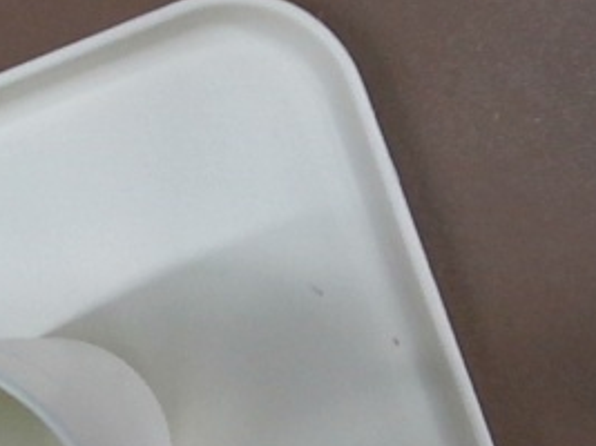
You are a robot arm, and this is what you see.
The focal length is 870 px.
What depth would a depth sensor at the camera report for the surface at (x=268, y=438)?
A: 10.6 centimetres B: 21.3 centimetres
B: 21.3 centimetres

Checking: how far is the surface at (x=74, y=175) from the surface at (x=246, y=346)?
A: 15.3 centimetres B: 6.1 centimetres C: 3.9 centimetres D: 9.7 centimetres
B: 6.1 centimetres

Length of the straight line joining the surface at (x=123, y=114) and the surface at (x=364, y=85)?
A: 3.8 centimetres B: 6.0 centimetres
B: 6.0 centimetres

Determine the distance from the surface at (x=88, y=311) to the surface at (x=427, y=348).
A: 8.4 centimetres B: 12.8 centimetres
A: 8.4 centimetres

Camera distance of the surface at (x=74, y=175)?
A: 10.5 centimetres B: 2.5 centimetres C: 5.1 centimetres D: 21.5 centimetres
D: 21.5 centimetres

Can you tell how far the surface at (x=427, y=348) is from the camera?
A: 13.7 centimetres B: 21.0 centimetres
B: 21.0 centimetres

I need to know: is the surface at (x=88, y=311) over 47 centimetres from the camera?
A: No B: Yes
A: No

